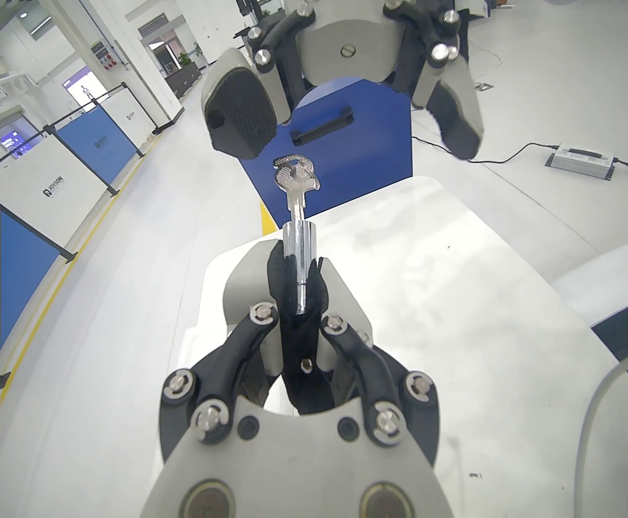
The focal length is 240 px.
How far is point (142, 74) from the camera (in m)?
4.555
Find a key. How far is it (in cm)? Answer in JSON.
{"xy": [295, 177], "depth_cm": 13.2}
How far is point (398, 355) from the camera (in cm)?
33.0
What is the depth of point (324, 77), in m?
0.144
